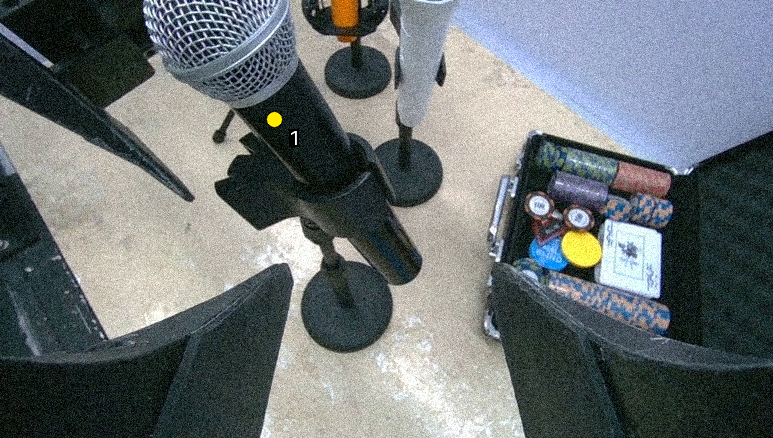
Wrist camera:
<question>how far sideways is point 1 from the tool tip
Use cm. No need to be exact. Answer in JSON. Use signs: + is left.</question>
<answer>{"left_cm": 5}</answer>
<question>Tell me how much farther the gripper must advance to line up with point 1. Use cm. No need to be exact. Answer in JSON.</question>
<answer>{"result_cm": 6}</answer>
